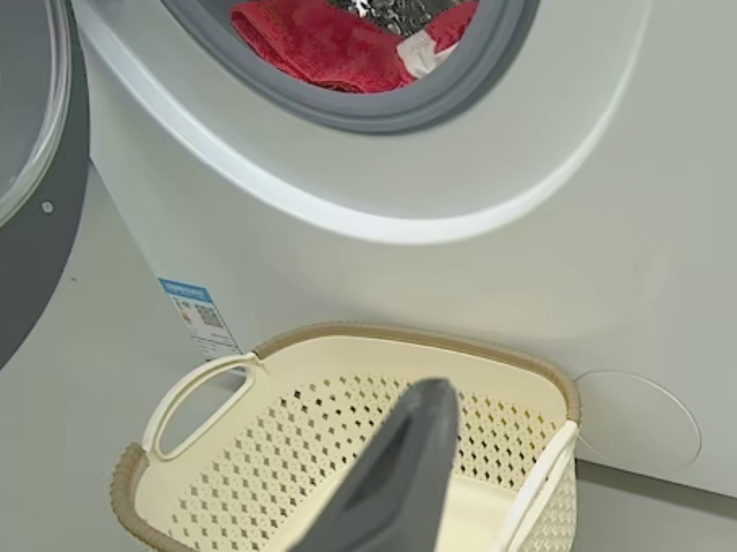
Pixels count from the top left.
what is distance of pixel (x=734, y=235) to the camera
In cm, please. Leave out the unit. 43.1
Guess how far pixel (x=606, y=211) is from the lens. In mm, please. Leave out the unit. 473
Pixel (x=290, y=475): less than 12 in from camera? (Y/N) N.
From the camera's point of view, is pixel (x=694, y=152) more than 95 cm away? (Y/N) N.
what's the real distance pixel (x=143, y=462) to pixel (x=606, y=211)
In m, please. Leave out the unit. 0.341
